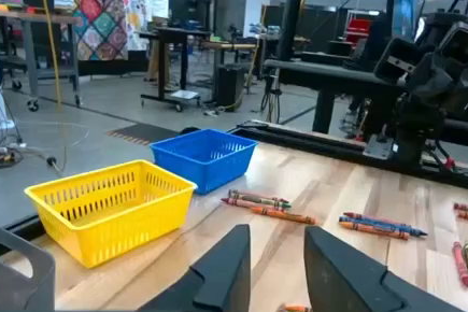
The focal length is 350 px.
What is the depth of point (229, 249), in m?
0.086
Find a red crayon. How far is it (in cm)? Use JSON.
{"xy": [463, 271], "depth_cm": 39.7}
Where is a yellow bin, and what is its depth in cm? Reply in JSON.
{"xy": [130, 212], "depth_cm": 34.7}
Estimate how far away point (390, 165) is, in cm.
70.5
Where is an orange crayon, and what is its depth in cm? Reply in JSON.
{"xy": [261, 210], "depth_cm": 48.8}
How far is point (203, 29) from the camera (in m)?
4.462
